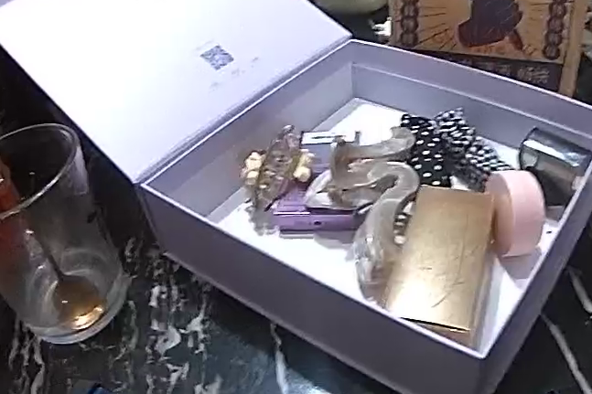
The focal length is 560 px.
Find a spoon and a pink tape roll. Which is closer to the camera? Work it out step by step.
Spoon: pixel (35, 236), depth ≈ 25.4 cm
Pink tape roll: pixel (520, 213), depth ≈ 29.4 cm
Compare the depths: 25.4 < 29.4
Closer: spoon
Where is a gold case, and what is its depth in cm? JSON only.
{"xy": [437, 268], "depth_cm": 27.7}
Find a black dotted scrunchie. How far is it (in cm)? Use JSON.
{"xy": [451, 149], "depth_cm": 37.2}
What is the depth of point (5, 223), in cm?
23.8
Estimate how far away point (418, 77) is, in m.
0.423
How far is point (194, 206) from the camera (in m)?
0.366
